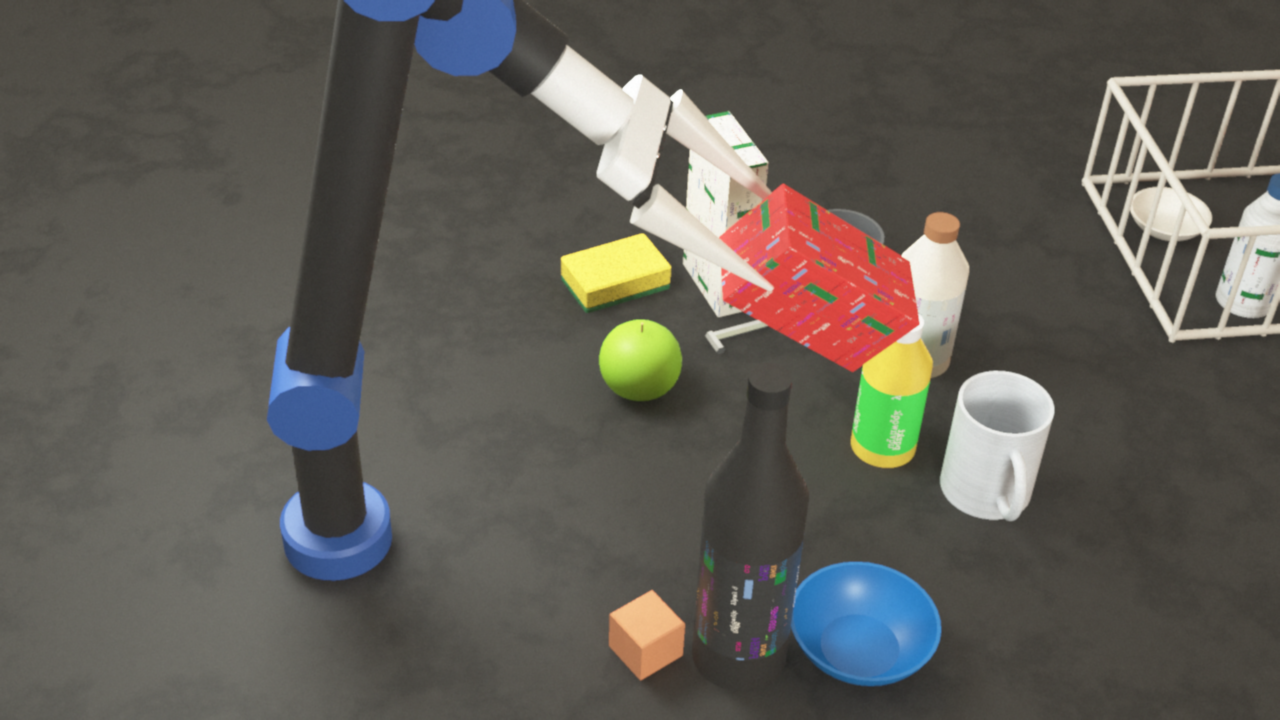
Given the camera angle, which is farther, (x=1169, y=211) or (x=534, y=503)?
(x=1169, y=211)

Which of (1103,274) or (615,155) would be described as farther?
(1103,274)

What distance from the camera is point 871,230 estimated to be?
1597 mm

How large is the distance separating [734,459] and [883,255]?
20.3cm

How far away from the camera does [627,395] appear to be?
150.6cm

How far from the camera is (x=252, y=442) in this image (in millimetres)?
1478

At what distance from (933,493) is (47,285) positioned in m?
0.889

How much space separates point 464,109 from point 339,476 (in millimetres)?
695

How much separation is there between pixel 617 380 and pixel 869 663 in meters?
0.356

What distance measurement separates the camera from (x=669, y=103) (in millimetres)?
1196

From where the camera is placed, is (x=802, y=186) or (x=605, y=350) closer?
(x=605, y=350)

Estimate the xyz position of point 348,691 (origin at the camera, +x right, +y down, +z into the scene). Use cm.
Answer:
(-22.7, 25.8, 127.9)

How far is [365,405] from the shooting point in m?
1.518

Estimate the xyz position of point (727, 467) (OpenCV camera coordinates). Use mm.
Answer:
(62, 77, 1169)

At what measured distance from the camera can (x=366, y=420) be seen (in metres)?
1.503

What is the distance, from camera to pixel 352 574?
1357 millimetres

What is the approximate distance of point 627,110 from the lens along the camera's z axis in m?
1.140

